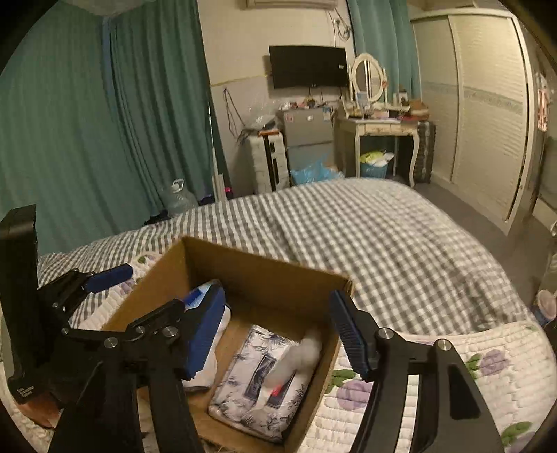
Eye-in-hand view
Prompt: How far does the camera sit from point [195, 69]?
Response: About 142 cm

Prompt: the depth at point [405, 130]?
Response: About 154 cm

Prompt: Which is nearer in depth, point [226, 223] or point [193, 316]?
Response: Point [193, 316]

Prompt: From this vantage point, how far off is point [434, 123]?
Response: About 164 cm

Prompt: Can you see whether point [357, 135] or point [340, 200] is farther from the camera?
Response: Point [357, 135]

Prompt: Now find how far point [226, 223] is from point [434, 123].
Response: About 249 cm

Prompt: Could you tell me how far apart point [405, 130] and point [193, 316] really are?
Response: About 213 cm

